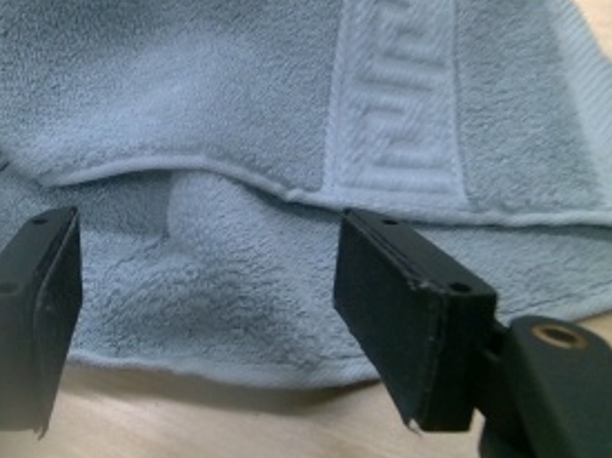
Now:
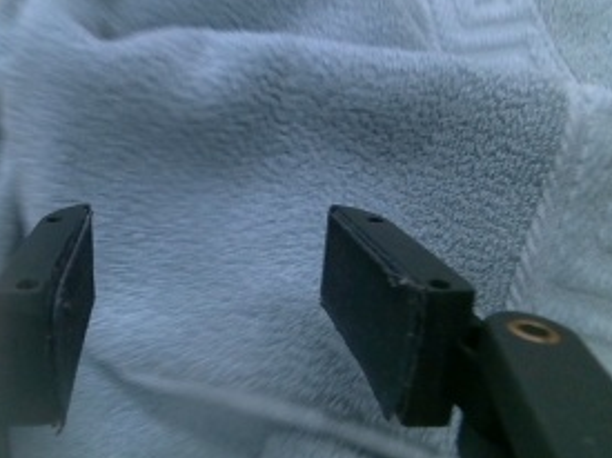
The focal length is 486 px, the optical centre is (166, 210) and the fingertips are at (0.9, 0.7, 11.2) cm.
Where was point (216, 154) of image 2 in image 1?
[119, 28]
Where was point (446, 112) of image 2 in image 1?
out of view
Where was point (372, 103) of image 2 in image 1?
out of view
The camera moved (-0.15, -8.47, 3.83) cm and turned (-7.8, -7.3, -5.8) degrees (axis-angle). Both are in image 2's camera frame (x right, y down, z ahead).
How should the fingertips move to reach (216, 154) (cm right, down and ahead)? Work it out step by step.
Match in image 1: (119, 28)
Lens distortion: small
Corrected for the turn = (119, 28) rotated by (7.8, 7.3, 5.8) degrees = (203, -52)
Shift in y = -52 - 154 = -206 px
Pixels from centre = -52 - 210 = -262 px
Depth = (focal length × move down - pixels from centre × move ahead) / shift = (486 × (-8.47) - (-262) × 3.83) / (-206) = (-4116.42 - (-1003.46)) / (-206) = -3112.96 / (-206) = 15.1 cm
Right of the camera = (x - centre x) × depth / focal length = (216 - 166) × 15.1 / 486 = 1.6 cm
Down from the camera = (y - centre y) × depth / focal length = (154 - 210) × 15.1 / 486 = -1.7 cm
From the fingertips = (right, down, depth) - fingertips = (1.6, -1.7, 15.1) - (0.9, 0.7, 11.2) = (0.7, -2.4, 3.9) cm
Is that point where the fingertips would close? no
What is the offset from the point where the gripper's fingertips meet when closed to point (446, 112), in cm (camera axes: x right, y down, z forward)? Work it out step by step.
Match in image 1: out of view, so can't triangulate
Depth ≈ 13.2 cm
Right of the camera = (x - centre x) × depth / focal length = (446 - 166) × 13.2 / 486 = 7.6 cm
Down from the camera = (y - centre y) × depth / focal length = (112 - 210) × 13.2 / 486 = -2.7 cm
From the fingertips = (right, down, depth) - fingertips = (7.6, -2.7, 13.2) - (0.9, 0.7, 11.2) = (6.7, -3.4, 2.0) cm
Is that point where the fingertips would close? no
